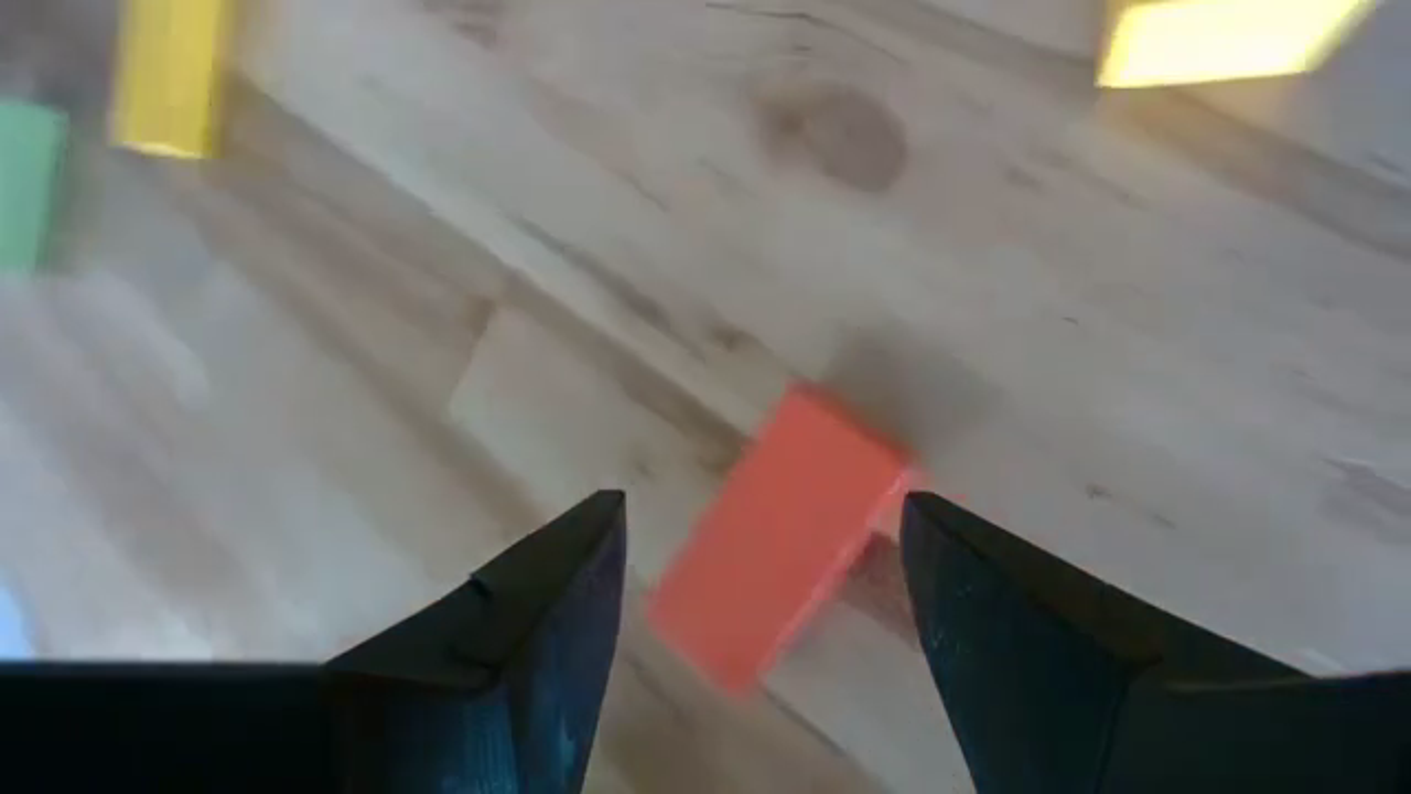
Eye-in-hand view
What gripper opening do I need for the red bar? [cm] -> 2.8cm
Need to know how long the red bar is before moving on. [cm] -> 6.0cm
